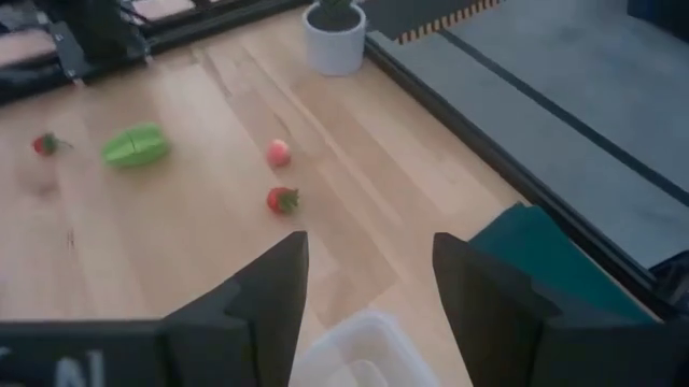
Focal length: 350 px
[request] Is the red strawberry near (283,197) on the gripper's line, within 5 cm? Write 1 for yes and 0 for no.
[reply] 0
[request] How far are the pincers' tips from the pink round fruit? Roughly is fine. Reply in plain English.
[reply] About 36 cm straight-line.
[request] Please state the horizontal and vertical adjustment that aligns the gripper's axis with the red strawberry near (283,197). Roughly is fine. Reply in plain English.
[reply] Move 8 cm to the left and 9 cm down.
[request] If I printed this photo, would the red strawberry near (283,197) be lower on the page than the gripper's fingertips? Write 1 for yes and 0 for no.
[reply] 0.
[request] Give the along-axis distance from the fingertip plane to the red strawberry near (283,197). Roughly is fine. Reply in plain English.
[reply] Looks like 28 cm.
